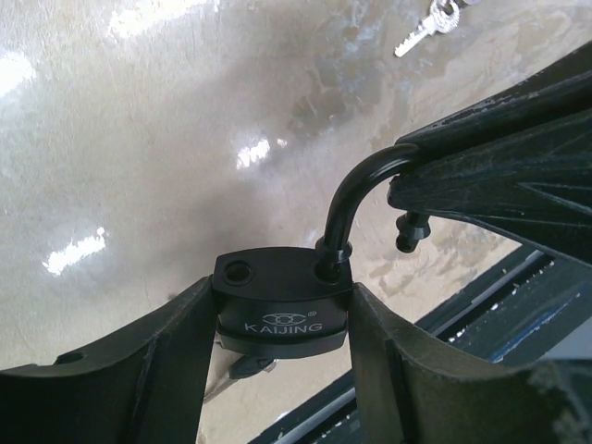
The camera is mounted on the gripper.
Find which of the black KAIJING-stamped padlock at (282,314) and the spot at pixel (578,339) lies farther from the camera. The spot at pixel (578,339)
How much distance lies between the black KAIJING-stamped padlock at (282,314) and the curved black steel shackle at (350,199), point to point in m? 0.05 metres
Find how much deeper the spot at pixel (19,270) is than the curved black steel shackle at (350,199) in this image. Use m. 0.05 metres
